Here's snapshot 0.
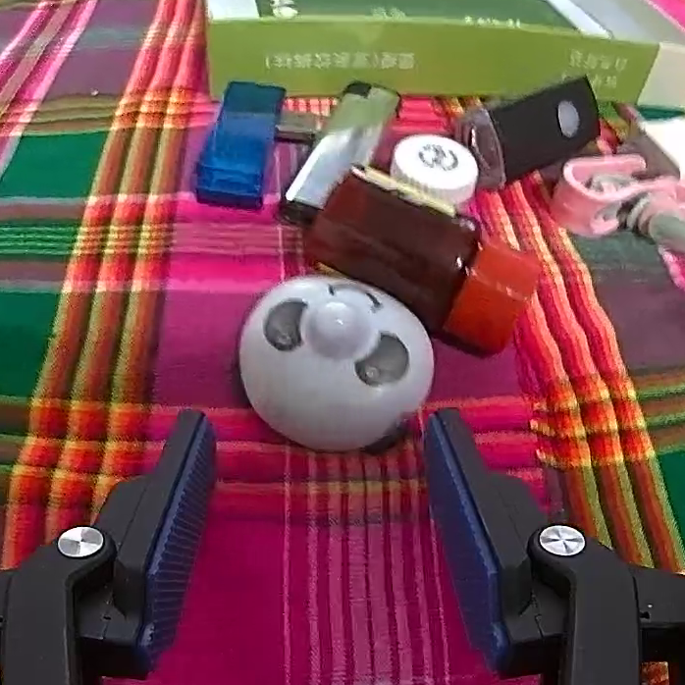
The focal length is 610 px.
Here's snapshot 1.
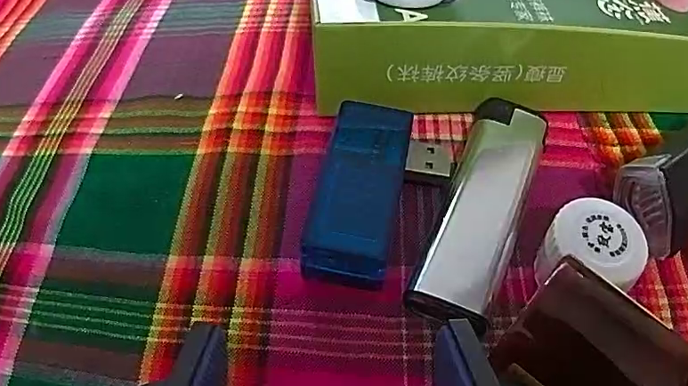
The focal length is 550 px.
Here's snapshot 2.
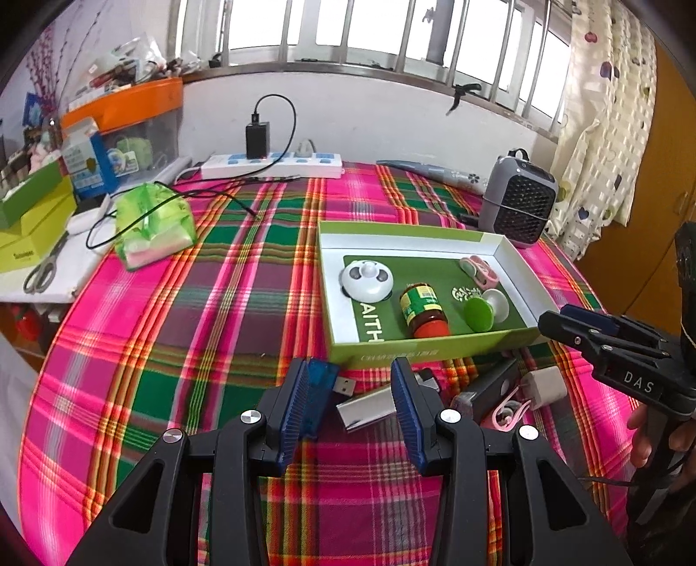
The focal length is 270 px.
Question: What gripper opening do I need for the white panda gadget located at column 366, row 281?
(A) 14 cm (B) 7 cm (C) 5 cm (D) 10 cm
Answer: C

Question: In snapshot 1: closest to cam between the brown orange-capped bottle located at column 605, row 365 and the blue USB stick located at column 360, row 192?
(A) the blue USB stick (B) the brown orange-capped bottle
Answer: B

